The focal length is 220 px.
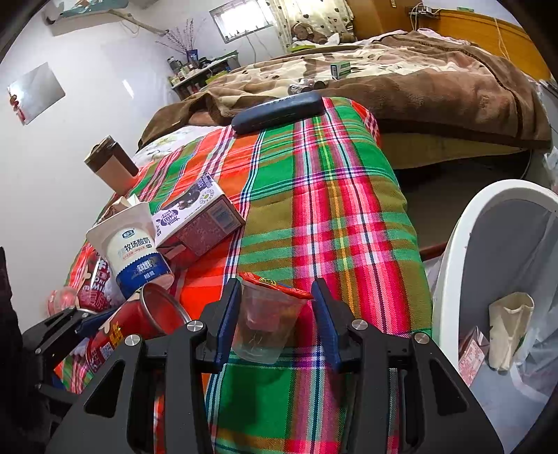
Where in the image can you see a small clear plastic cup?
(265, 325)

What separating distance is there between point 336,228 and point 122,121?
1.85 metres

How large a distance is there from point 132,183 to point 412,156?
716 millimetres

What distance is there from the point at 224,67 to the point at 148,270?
2.41m

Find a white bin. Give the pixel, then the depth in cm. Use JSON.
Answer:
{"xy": [453, 265], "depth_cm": 8.9}

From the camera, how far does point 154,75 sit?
5.022 feet

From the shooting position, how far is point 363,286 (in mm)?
111

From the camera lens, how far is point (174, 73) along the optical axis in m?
1.81

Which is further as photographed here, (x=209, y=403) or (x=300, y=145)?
(x=300, y=145)

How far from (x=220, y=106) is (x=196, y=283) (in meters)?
0.74

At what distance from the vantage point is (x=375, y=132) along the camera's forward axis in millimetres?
356

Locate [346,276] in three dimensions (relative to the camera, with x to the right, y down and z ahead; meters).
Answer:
(0.043, 0.026, 0.120)

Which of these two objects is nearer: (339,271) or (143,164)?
(339,271)

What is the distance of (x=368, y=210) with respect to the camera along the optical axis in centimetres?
14.2

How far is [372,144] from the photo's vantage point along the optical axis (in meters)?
0.20

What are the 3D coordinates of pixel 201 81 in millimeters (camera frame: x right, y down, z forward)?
(-820, -1703, 1915)

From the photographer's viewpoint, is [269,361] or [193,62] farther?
[193,62]

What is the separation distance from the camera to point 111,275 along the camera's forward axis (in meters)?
0.16

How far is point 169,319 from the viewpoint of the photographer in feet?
0.40

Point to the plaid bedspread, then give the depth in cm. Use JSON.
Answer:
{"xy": [331, 209], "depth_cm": 15.3}
